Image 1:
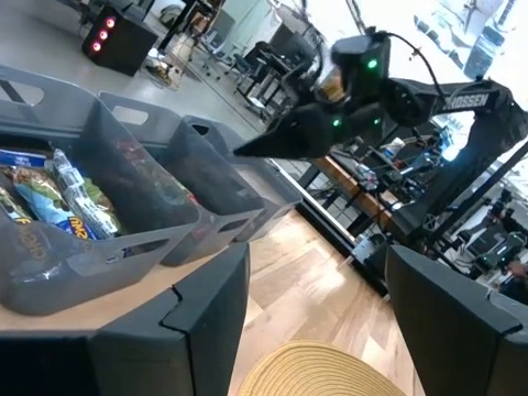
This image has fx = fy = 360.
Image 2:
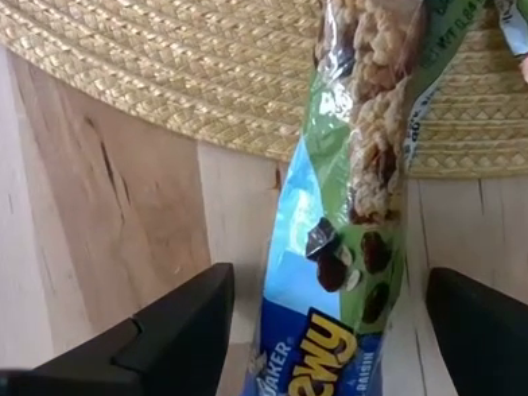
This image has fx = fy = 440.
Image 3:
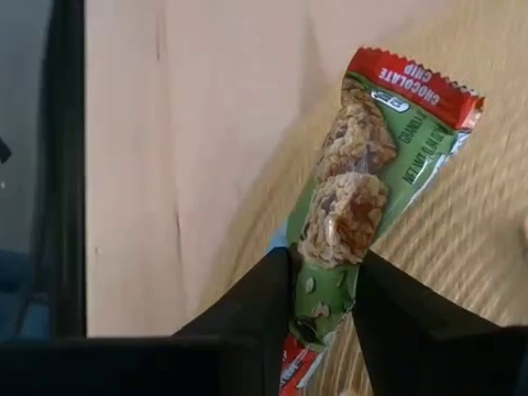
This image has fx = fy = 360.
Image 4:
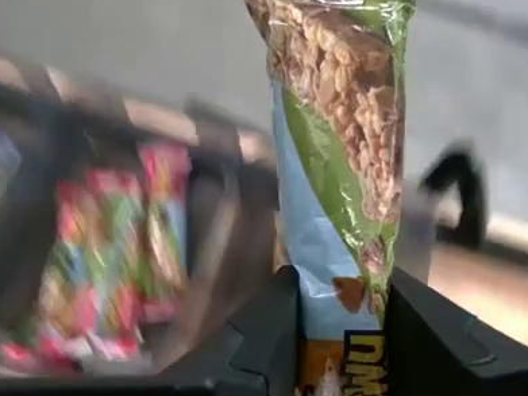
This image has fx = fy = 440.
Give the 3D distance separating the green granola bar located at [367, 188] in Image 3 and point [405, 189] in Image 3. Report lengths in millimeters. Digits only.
9
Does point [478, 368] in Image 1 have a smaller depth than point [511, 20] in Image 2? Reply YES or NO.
YES
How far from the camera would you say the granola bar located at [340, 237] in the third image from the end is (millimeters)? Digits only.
86
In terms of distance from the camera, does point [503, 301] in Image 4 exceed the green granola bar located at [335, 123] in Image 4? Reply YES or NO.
YES
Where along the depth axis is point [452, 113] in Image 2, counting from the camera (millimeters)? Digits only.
101
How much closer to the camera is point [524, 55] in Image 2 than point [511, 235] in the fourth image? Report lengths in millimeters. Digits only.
265
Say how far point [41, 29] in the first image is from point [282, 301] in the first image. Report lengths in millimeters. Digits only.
3416
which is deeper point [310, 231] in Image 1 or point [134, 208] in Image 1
point [310, 231] in Image 1
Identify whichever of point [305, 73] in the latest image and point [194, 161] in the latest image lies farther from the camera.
point [194, 161] in the latest image
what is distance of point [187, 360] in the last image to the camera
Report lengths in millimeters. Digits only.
63
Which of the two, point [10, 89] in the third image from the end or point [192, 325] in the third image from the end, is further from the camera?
point [10, 89] in the third image from the end
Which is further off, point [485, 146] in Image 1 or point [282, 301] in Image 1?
point [485, 146] in Image 1
